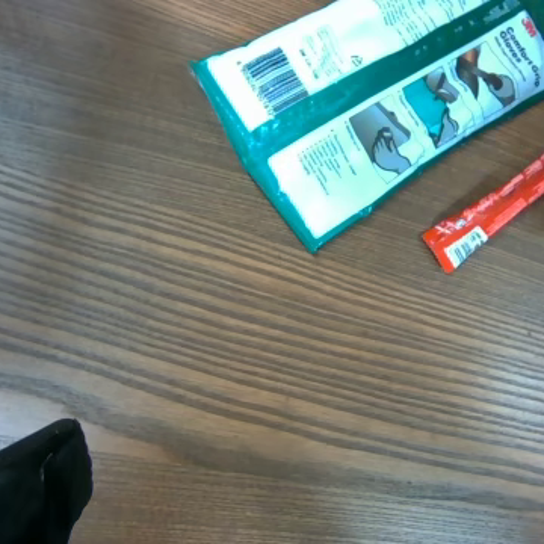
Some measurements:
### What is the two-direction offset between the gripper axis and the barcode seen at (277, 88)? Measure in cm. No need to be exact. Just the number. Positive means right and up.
[-3, 4]

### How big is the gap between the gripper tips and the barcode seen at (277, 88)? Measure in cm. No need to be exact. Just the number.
27

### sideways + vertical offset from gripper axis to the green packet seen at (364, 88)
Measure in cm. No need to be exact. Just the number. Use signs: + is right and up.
[3, 4]

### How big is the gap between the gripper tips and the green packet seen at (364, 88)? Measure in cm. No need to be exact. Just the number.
28

